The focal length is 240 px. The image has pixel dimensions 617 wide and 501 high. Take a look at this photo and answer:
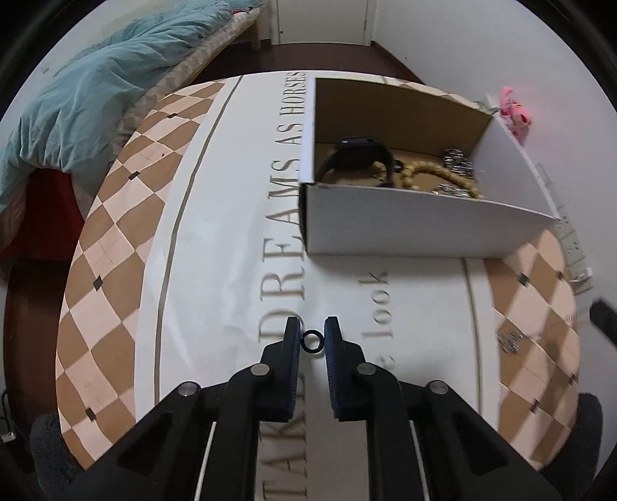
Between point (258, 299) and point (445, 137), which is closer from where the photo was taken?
point (258, 299)

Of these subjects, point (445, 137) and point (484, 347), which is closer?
point (484, 347)

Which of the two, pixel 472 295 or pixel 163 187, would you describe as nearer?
pixel 472 295

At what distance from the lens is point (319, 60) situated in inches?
49.50

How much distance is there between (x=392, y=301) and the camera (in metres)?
0.15

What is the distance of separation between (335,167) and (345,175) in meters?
0.01

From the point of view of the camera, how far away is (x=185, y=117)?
233 mm

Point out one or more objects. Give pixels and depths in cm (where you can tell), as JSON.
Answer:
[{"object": "teal blanket", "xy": [85, 88]}, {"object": "small black ring", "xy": [312, 341]}, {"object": "open white cardboard box", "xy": [416, 227], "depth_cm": 12.0}, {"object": "white tablecloth", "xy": [231, 239], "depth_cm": 16.2}, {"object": "gold bead strand", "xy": [428, 173]}, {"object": "black watch", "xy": [360, 152], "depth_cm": 16.6}]

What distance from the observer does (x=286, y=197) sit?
0.18m

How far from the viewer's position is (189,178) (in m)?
0.19

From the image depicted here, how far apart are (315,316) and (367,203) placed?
0.246ft

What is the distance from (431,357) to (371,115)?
193mm

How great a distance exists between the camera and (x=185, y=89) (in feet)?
0.91

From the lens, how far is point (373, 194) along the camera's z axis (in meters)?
0.10

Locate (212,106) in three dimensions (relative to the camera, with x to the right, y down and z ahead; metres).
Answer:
(-0.128, -0.204, 0.240)

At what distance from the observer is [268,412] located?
0.06m

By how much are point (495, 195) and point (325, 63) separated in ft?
5.62

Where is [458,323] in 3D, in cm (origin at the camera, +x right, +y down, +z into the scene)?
(10.4, 4.3, 13.9)
